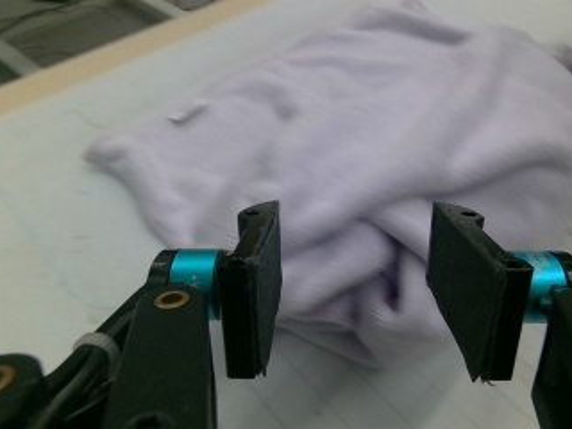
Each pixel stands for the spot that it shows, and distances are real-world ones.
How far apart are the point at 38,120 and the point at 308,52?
21.7 centimetres

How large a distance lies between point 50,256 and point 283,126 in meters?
0.16

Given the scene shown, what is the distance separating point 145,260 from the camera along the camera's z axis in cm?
21.9

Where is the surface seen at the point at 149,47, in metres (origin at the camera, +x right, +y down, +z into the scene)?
(-0.123, -0.151, 0.360)

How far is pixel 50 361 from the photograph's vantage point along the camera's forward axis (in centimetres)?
18.8

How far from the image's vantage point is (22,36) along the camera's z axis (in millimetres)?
1665

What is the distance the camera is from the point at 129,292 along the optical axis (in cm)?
20.8

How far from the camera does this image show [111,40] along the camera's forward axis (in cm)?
162.4

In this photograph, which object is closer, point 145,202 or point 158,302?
point 158,302

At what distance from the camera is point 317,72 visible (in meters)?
0.32

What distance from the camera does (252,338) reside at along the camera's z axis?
0.250 feet

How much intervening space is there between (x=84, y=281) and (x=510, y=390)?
0.711 feet

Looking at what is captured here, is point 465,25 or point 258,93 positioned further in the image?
point 465,25

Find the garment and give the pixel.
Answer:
[404,134]

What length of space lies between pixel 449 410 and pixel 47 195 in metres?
0.26

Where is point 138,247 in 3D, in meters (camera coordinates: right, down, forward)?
(-0.082, 0.018, 0.224)

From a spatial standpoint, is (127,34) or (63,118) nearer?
(63,118)

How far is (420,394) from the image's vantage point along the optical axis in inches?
6.64
